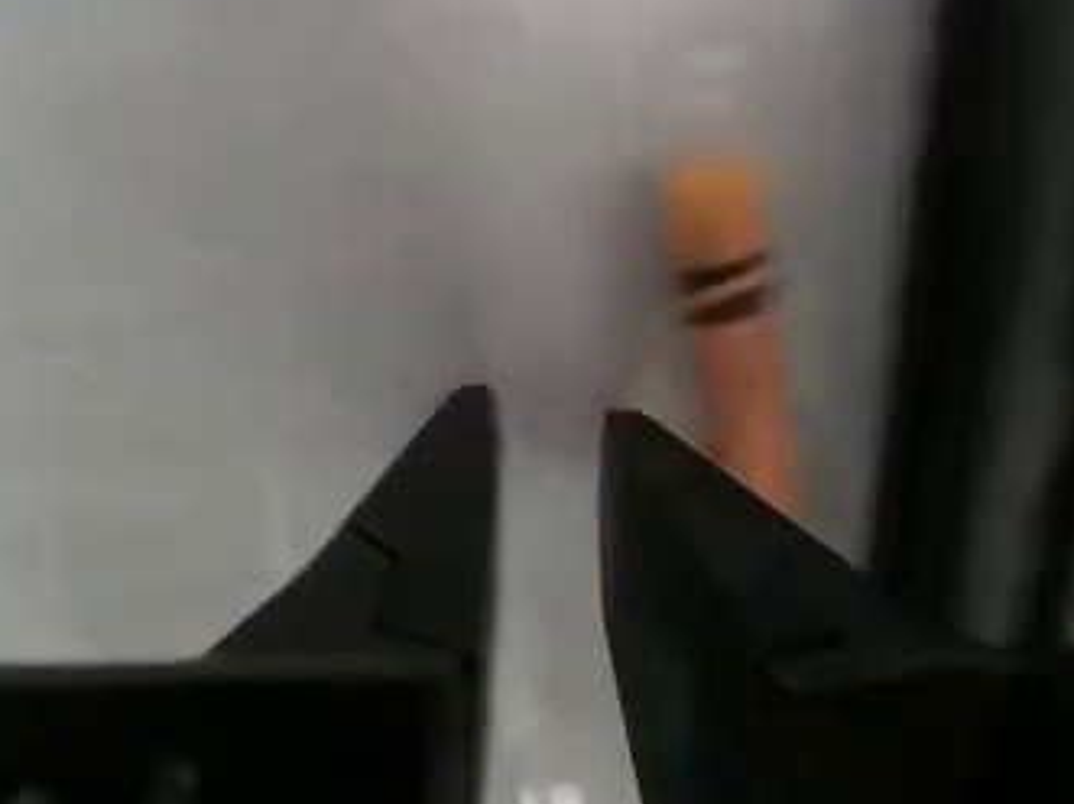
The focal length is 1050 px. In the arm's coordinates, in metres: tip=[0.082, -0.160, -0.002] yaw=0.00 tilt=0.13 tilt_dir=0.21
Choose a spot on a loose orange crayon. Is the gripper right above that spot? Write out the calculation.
Loose orange crayon: pixel (728, 322)
Going straight down, the gripper lands at: (538, 432)
Gap right in the image ~ 0.019 m
Gap up in the image ~ 0.014 m
Image right, in the arm's axes = (cos(yaw), sin(yaw)) = (cos(0.00), sin(0.00)) = (1.000, 0.000)
Image up, in the arm's axes = (-sin(yaw), cos(yaw)) = (0.000, 1.000)
Move = gap right * image right + gap up * image up = 0.019 * (1.000, 0.000) + 0.014 * (0.000, 1.000) = (0.019, 0.014) m
New position = tip + move = (0.082, -0.160) + (0.019, 0.014) = (0.101, -0.146) m
Distance to move = sqrt(0.019**2 + 0.014**2) = 0.024 m
Lined up (within 0.02 m)? 0.024 >= 0.02, so no
